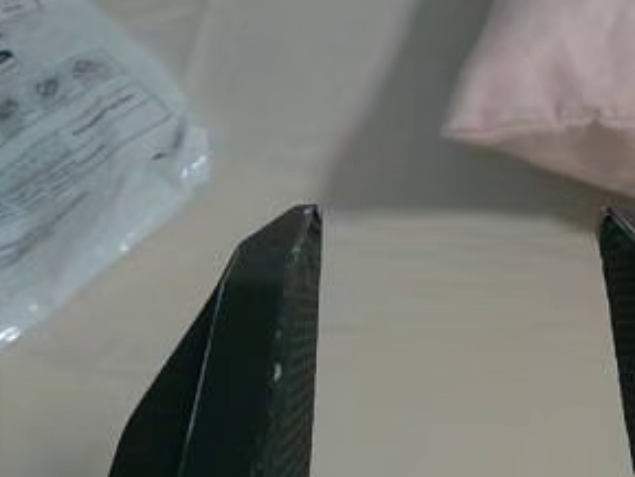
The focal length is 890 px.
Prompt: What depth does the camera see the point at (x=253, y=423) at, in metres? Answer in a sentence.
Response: The point at (x=253, y=423) is at a depth of 0.076 metres.

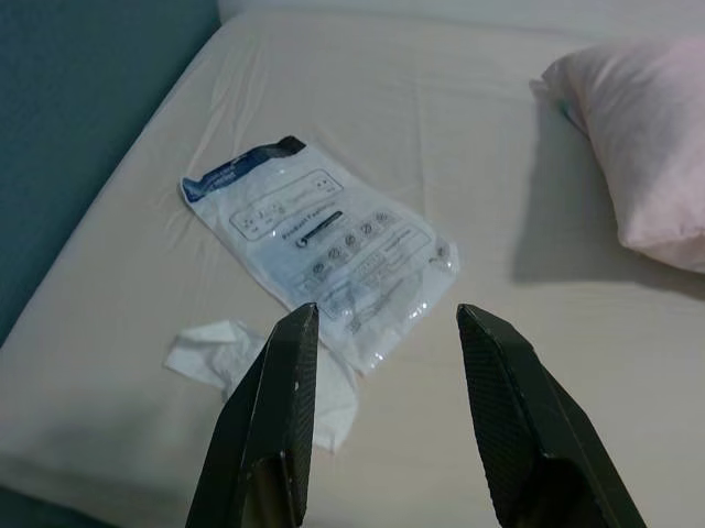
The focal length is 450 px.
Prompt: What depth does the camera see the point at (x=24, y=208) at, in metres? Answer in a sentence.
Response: The point at (x=24, y=208) is at a depth of 0.448 metres.

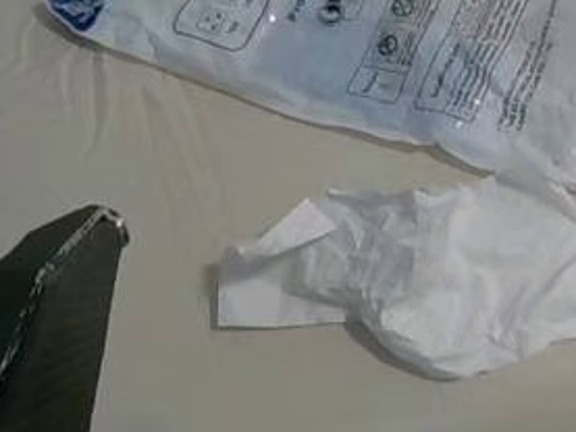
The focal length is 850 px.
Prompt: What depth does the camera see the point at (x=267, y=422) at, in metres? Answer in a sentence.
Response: The point at (x=267, y=422) is at a depth of 0.383 metres.

